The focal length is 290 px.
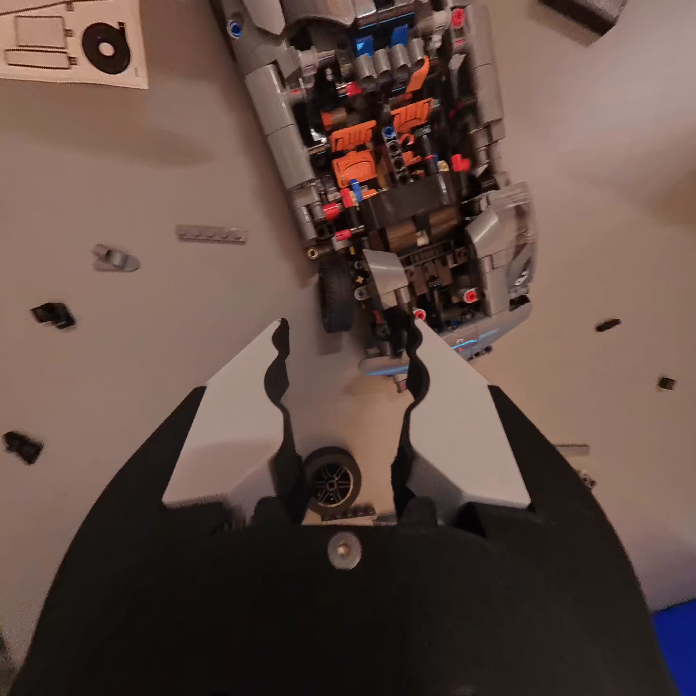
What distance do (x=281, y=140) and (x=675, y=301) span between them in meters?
0.307

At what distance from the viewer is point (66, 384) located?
0.599ft

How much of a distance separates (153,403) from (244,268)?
4.18 inches

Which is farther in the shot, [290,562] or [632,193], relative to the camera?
[632,193]

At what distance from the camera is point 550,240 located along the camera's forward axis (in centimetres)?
21.0

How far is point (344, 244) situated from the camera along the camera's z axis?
0.168 m

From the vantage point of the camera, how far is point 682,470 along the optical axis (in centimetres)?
25.0

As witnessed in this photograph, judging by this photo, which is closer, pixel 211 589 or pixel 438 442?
pixel 211 589

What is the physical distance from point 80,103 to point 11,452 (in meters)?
0.212

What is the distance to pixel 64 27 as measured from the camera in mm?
159

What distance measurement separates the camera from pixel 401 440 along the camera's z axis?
9.0cm

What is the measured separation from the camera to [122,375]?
18.6cm

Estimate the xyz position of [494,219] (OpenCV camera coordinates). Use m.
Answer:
(0.076, -0.067, 0.152)

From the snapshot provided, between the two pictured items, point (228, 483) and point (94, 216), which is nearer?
point (228, 483)

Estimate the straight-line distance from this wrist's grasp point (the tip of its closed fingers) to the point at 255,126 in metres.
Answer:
0.135

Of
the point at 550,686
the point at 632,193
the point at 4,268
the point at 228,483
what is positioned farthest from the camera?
the point at 632,193

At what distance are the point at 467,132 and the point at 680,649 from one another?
420 mm

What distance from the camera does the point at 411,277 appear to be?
156 millimetres

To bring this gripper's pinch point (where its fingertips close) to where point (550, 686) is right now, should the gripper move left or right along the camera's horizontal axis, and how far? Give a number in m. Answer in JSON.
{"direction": "right", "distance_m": 0.025}

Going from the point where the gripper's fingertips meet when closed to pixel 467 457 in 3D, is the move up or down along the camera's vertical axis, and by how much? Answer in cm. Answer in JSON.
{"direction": "down", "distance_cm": 4.1}

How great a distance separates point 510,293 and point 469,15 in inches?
5.27

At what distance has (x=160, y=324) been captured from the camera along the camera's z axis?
0.609 feet

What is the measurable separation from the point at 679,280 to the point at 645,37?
0.557 ft

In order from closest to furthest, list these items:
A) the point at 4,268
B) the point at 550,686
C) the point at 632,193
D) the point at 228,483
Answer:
the point at 550,686
the point at 228,483
the point at 4,268
the point at 632,193

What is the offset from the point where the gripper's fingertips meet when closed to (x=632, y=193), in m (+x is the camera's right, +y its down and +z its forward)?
(0.206, -0.098, 0.060)

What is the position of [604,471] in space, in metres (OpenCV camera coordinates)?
(0.211, 0.102, 0.241)

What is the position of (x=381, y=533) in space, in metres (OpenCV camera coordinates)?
(0.006, 0.033, 0.052)
